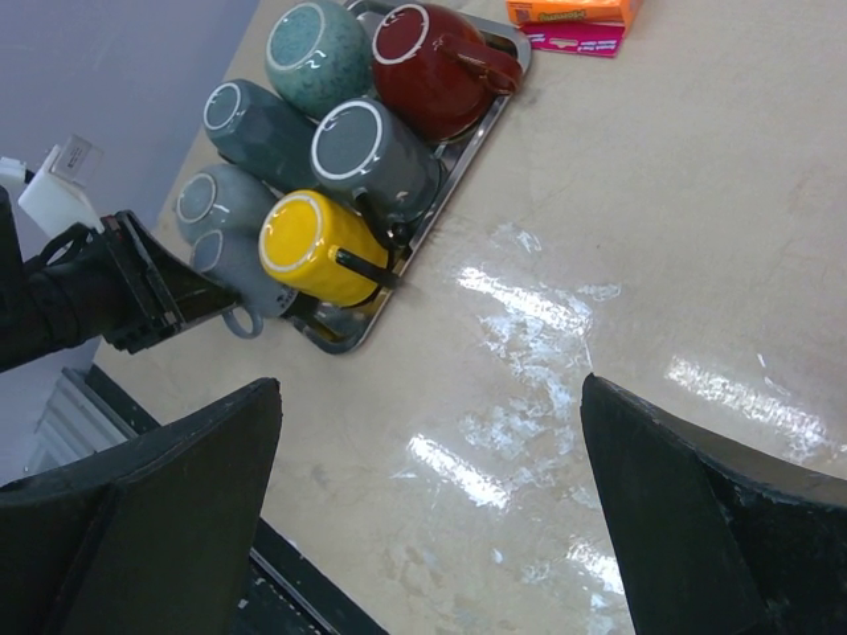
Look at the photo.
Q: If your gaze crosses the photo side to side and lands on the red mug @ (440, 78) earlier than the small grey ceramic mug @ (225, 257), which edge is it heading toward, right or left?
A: Left.
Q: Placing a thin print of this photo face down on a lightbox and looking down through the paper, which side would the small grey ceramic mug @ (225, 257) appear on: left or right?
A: Right.
